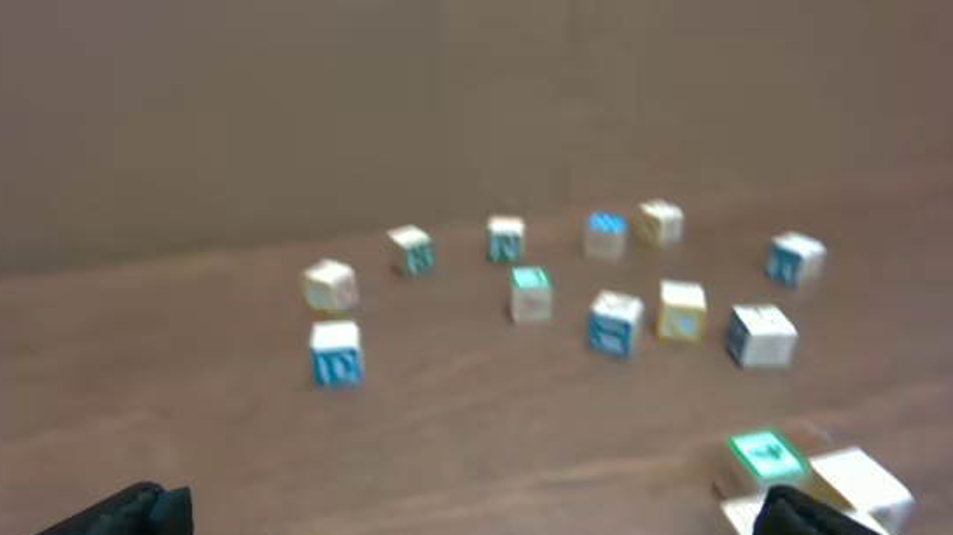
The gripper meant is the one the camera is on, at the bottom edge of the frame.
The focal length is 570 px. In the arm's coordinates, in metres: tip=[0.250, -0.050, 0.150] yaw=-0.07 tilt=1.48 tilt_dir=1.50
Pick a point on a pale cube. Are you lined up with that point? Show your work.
Pale cube: at (761, 338)
Going straight down, the gripper lands: below the image
Offset right in the image ≈ 0.203 m
Offset up in the image ≈ 0.249 m
Image right, in the arm's axes = (cos(yaw), sin(yaw)) = (cos(-0.07), sin(-0.07)) = (0.998, -0.070)
Image up, in the arm's axes = (-sin(yaw), cos(yaw)) = (0.070, 0.998)
Move = offset right * image right + offset up * image up = 0.203 * (0.998, -0.070) + 0.249 * (0.070, 0.998) = (0.220, 0.234) m
Target = tip + move = (0.250, -0.050) + (0.220, 0.234) = (0.470, 0.184) m
Distance to move = sqrt(0.220^2 + 0.234^2) = 0.321 m
Lined up (within 0.02 m)? 0.321 >= 0.02, so no
